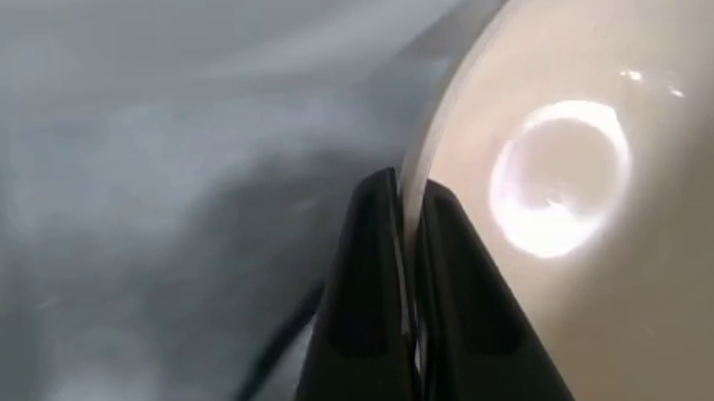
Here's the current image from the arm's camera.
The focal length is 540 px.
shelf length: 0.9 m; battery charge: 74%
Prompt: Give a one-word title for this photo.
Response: Grasping

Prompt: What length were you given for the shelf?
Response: The shelf's length was given as 0.9 m.

Prompt: Estimate the camera's range to point 42,155. (in mm) Digits only.
Response: 632

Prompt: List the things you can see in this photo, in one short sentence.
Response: I can see a glossy cream bowl-like dish, dark gripper fingers at its rim, and a blurry grey surface with a dark thin shape on it.

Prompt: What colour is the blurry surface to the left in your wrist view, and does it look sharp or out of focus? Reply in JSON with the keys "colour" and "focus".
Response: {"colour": "grey", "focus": "out of focus"}

Prompt: how much deeper in the frame is point 111,240 than the large bowl near 663,230
(in mm) Digits only.
Response: 486

